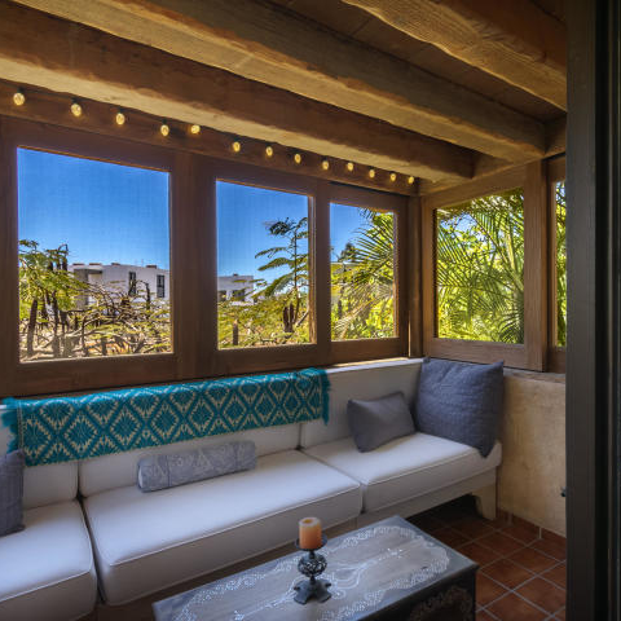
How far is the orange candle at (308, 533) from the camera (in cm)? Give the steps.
Edges: (310, 516), (310, 550)
True span ≈ 10.8 cm
Apparent span = 550 - 516 = 34 px
Focal length ≈ 410 px
Depth = focal length × true span / apparent span = 410 × 10.8 / 34 = 130.2 cm
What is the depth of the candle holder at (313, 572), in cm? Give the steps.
Edges: (312, 549), (312, 602)
True span ≈ 17.2 cm
Apparent span = 602 - 549 = 53 px
Depth = focal length × true span / apparent span = 410 × 17.2 / 53 = 133.1 cm
